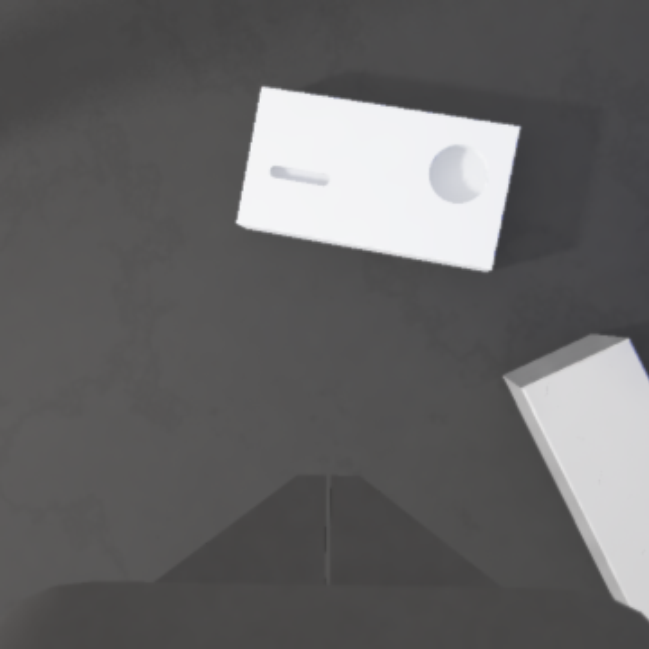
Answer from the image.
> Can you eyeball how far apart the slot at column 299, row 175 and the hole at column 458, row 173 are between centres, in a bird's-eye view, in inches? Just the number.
2.6
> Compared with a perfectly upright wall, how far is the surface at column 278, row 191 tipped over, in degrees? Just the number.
90
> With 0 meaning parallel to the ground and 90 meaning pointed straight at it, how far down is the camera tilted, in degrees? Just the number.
83
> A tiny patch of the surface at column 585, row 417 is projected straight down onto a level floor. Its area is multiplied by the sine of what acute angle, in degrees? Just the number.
90
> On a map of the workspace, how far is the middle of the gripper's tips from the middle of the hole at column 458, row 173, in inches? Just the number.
3.8
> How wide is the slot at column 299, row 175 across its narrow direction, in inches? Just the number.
0.2
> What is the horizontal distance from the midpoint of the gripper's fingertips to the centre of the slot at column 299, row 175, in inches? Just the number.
3.8
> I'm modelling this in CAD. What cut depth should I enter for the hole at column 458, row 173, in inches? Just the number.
0.3
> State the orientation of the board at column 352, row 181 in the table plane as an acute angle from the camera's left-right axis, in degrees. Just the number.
11
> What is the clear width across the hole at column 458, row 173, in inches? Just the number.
1.0
